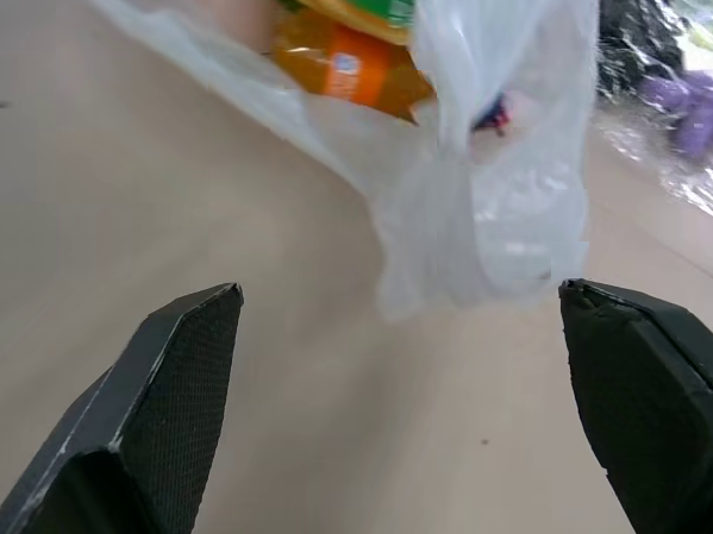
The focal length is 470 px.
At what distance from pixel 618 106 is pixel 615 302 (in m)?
0.445

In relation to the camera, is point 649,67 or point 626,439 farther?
point 649,67

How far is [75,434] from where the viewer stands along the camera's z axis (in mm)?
58

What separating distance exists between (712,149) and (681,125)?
40 millimetres

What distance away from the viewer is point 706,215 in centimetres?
39.5

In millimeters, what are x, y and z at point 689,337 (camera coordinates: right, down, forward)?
(49, 10, 68)

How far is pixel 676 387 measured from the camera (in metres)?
0.063

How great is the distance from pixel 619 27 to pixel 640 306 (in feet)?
1.535

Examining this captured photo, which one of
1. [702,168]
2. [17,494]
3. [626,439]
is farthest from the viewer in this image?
[702,168]

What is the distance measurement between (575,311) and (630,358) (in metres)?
0.021

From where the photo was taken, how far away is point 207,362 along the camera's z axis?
8.2 centimetres

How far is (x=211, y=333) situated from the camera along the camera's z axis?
8.5 cm

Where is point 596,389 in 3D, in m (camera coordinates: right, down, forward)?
(0.043, 0.022, 0.085)

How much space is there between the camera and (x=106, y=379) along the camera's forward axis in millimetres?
63

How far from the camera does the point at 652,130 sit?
0.435 metres

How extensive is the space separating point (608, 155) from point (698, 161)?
0.101 meters

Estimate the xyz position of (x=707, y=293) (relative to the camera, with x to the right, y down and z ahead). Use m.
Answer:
(0.253, 0.019, 0.335)

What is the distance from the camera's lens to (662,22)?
17.71 inches

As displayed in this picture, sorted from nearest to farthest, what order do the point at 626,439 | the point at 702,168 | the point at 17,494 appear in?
1. the point at 17,494
2. the point at 626,439
3. the point at 702,168

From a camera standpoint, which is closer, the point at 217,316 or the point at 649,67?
the point at 217,316

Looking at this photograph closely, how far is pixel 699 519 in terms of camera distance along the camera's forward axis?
6.1 cm

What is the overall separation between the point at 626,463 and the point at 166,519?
0.232ft
